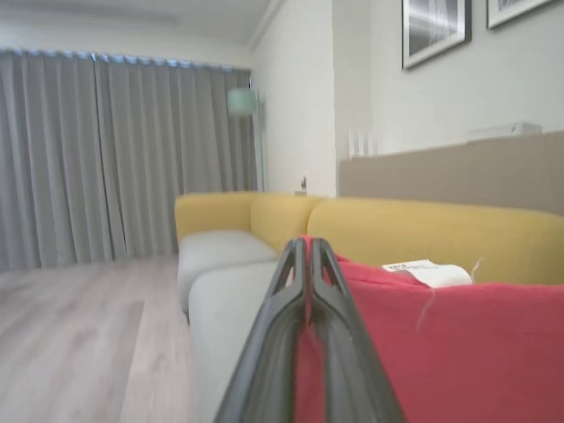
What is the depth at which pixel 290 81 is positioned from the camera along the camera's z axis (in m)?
2.523

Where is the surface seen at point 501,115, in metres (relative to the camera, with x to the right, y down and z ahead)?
(0.891, -0.395, 1.158)

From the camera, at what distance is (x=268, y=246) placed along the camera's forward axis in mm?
2203

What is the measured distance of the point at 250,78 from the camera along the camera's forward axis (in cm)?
368.7

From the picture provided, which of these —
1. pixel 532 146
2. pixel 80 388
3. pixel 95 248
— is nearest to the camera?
pixel 532 146

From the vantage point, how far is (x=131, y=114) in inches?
129.07

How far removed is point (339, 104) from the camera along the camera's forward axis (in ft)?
6.150

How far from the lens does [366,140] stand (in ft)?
6.114

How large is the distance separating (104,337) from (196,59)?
9.577ft

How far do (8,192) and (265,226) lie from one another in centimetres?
256.3

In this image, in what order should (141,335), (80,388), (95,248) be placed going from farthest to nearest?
(95,248) > (141,335) > (80,388)

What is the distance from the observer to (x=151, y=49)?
323.7 cm

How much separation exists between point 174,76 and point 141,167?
104.5 cm

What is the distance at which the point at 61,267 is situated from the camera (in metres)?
3.043

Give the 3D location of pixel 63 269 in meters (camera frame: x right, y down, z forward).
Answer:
(-2.089, 0.557, 2.992)

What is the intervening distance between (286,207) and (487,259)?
1338 mm

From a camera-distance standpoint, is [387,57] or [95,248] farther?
[95,248]

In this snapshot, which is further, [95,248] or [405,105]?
[95,248]

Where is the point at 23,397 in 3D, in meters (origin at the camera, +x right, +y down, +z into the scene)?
(-0.981, 0.706, 1.136)

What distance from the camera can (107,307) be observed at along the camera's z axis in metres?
1.994

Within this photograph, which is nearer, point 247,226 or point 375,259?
point 375,259

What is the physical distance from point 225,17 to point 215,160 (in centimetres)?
143.8

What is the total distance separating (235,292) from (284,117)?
1.918m
